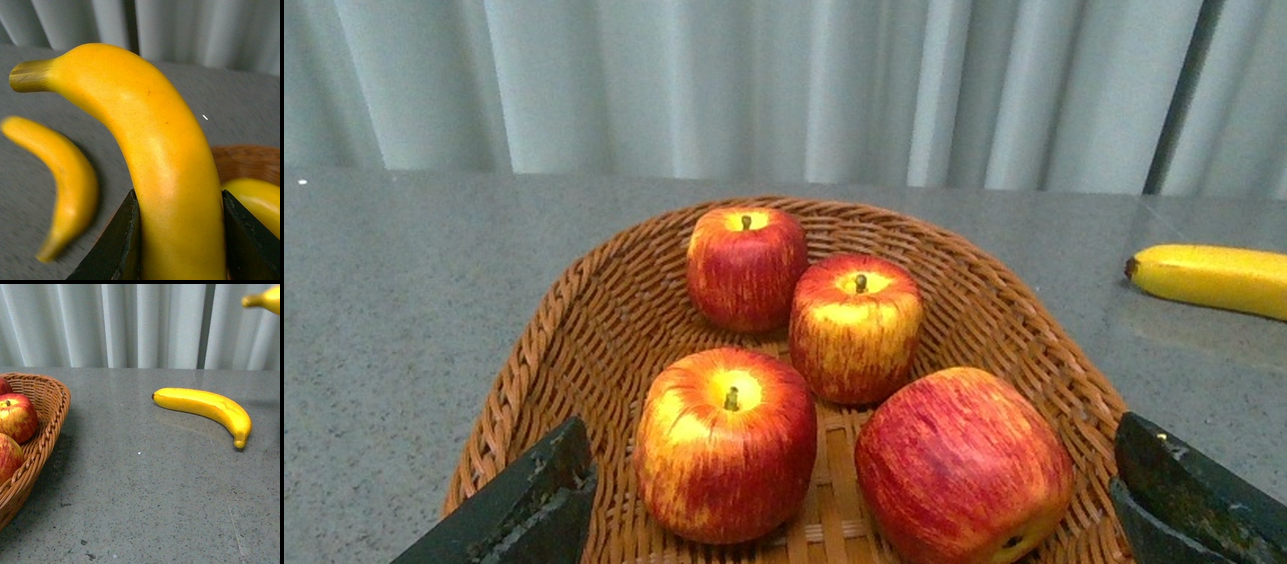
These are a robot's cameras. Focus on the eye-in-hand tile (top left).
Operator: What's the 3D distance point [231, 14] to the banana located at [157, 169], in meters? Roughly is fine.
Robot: 0.33
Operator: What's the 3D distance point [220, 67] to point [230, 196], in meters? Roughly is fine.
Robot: 0.36
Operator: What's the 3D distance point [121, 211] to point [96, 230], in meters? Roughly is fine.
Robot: 0.19
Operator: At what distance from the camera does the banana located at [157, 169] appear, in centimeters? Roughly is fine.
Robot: 8
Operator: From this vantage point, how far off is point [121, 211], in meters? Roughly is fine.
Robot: 0.08
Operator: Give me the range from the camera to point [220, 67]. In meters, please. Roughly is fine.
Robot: 0.40
